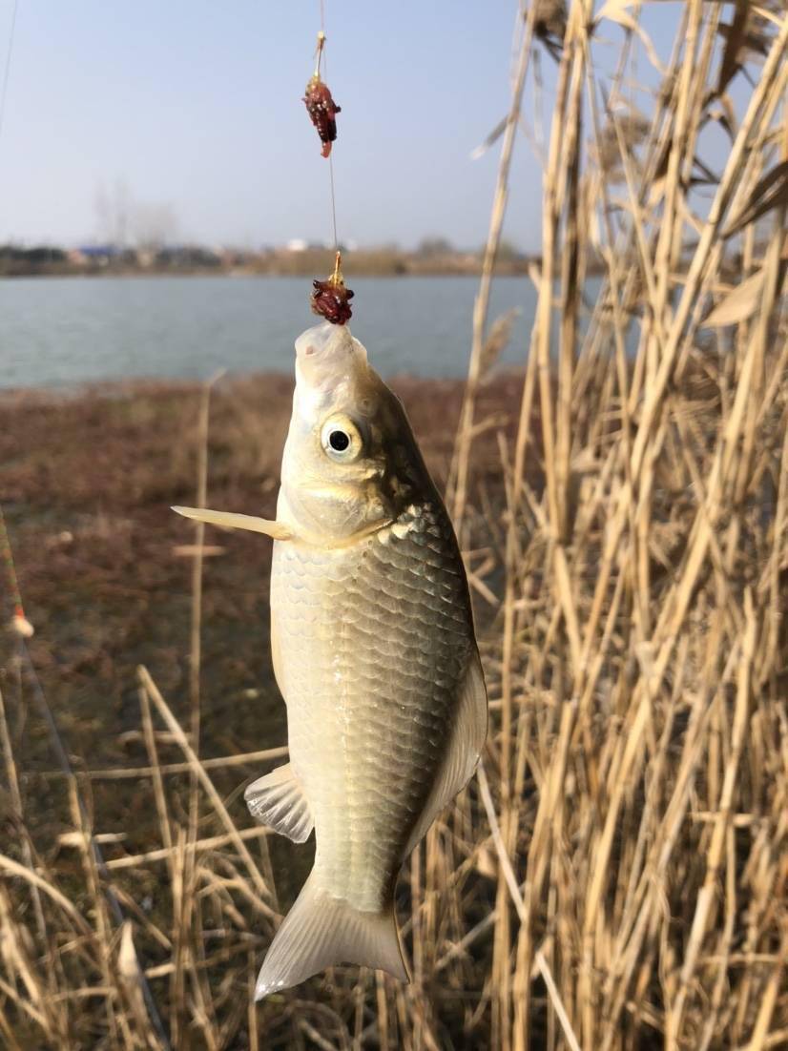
**depth of the red bait at column 321, row 112**
269 millimetres from the camera.

**Determine the physical width of the red bait at column 321, row 112.**
7 millimetres, roughly.

**How long do you think the red bait at column 321, row 112 is?**
It measures roughly 18 millimetres.

